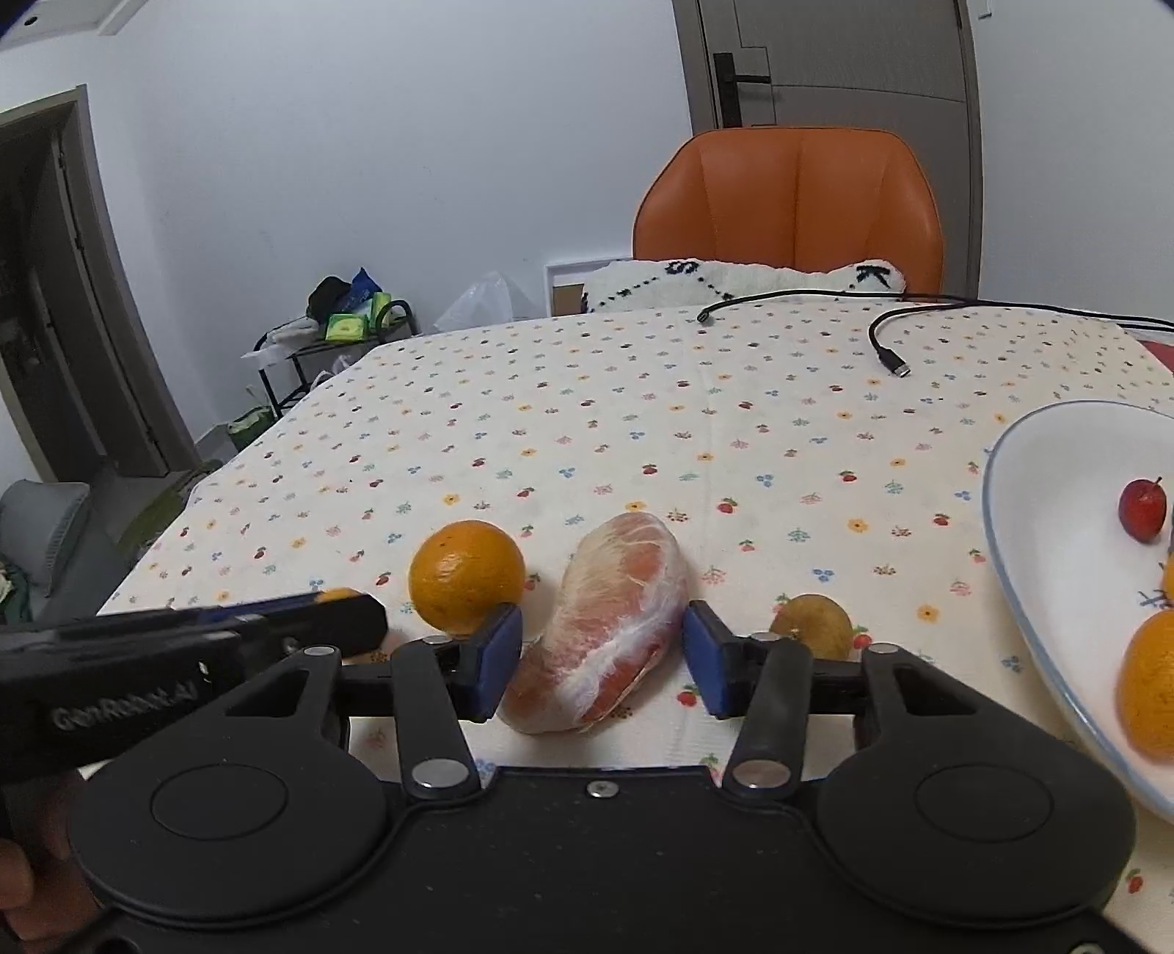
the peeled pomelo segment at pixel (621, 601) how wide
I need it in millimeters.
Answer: 30 millimeters
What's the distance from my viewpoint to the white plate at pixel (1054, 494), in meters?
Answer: 0.156 meters
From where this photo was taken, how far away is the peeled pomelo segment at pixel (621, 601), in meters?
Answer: 0.135 meters
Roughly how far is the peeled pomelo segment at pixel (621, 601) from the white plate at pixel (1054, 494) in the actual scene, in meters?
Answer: 0.169 meters
